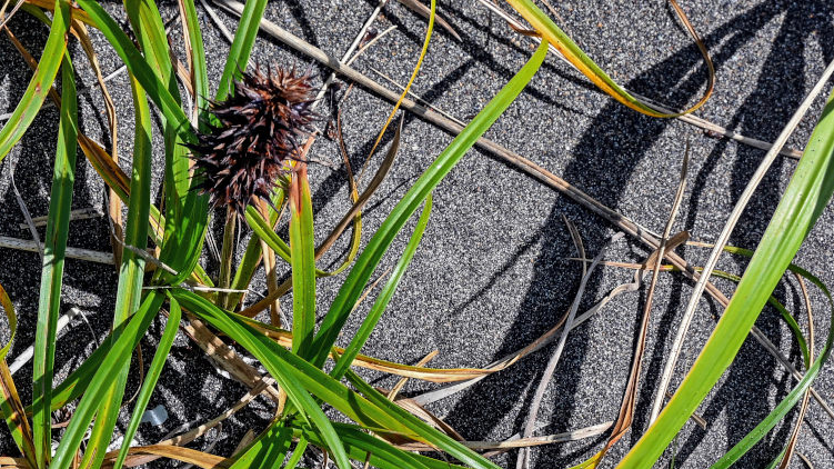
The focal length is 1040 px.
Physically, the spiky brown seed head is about 50 millimetres in length.
